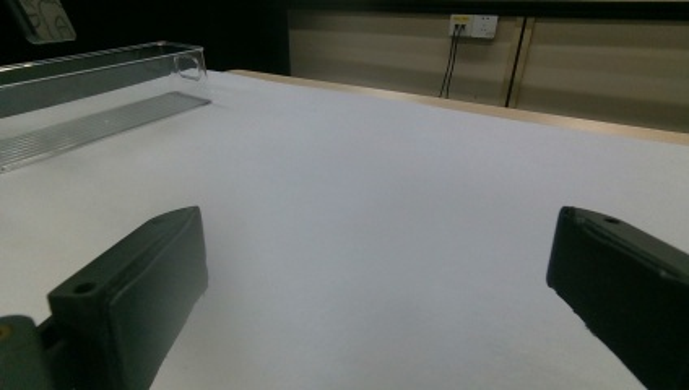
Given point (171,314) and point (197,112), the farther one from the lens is point (197,112).
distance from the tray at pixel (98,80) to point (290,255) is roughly 0.307 m
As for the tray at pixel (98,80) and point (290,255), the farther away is the tray at pixel (98,80).
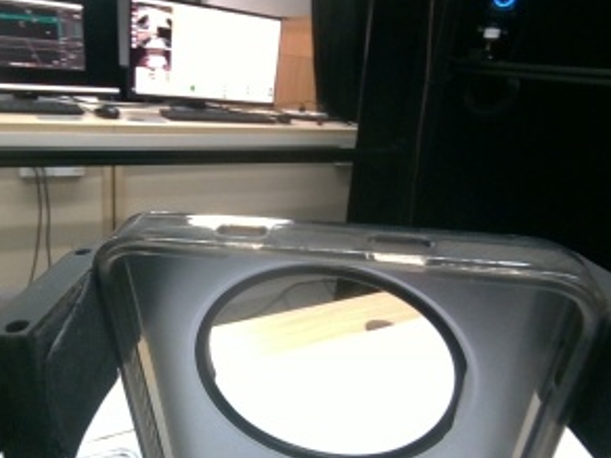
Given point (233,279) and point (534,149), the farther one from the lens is point (534,149).
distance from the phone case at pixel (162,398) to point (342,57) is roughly 2.277 m
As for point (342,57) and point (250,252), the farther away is point (342,57).
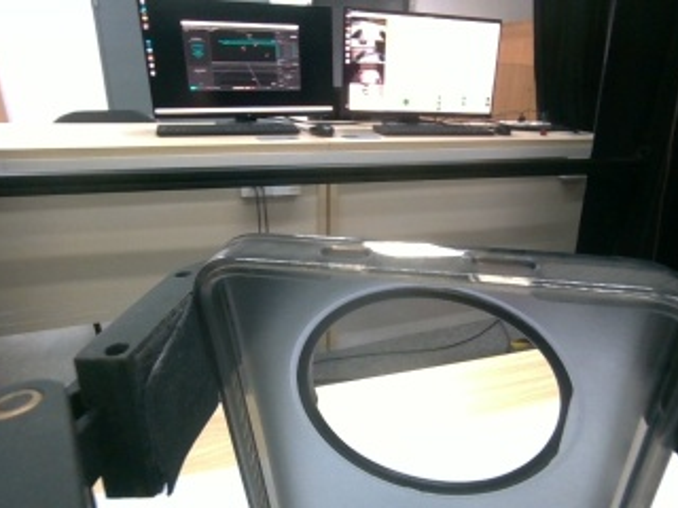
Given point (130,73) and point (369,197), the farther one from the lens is point (130,73).
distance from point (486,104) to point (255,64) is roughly 0.930 m
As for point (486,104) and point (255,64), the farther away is point (486,104).
